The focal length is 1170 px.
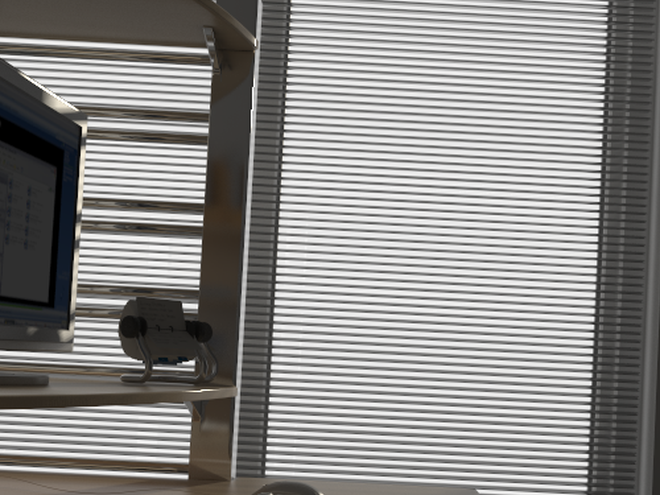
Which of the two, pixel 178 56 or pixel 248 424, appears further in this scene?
pixel 248 424

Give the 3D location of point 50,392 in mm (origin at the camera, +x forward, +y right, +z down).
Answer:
(1364, -323, 169)

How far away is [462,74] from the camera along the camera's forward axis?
10.1ft

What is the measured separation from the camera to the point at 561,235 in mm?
3019

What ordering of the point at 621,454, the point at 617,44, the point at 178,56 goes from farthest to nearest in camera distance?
the point at 617,44 > the point at 621,454 > the point at 178,56

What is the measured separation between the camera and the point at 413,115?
2966mm

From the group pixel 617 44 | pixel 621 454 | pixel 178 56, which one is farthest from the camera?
pixel 617 44

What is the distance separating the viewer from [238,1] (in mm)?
2030

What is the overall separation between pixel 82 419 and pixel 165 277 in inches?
15.8

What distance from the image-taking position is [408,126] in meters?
3.06

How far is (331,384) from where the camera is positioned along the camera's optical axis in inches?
118

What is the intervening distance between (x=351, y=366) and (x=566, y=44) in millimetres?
978

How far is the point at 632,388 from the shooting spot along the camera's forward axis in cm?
286

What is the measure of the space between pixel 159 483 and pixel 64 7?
0.75 metres

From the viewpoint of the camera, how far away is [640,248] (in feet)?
9.73

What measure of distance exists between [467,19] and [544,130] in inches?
14.7

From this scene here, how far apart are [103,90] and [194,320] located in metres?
1.16

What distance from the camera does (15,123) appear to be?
156cm

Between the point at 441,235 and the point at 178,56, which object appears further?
the point at 441,235

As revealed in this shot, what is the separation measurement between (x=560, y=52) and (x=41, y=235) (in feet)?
5.59

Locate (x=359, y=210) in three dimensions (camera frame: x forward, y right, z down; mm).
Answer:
(3041, 78, -95)

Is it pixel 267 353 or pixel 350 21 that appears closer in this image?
pixel 267 353

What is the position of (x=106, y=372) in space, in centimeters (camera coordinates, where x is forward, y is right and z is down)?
(200, -38, 21)
